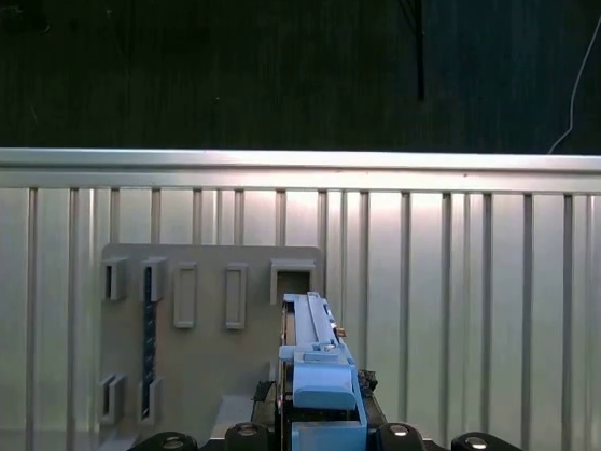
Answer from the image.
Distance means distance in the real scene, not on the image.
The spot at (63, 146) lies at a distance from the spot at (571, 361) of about 127.5 cm.
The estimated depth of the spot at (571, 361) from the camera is 41.7 cm.
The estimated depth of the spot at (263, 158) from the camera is 40.3 cm.
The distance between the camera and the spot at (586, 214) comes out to 41.8 cm.
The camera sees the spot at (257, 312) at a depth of 39.5 cm.
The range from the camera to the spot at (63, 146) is 119.5 cm.
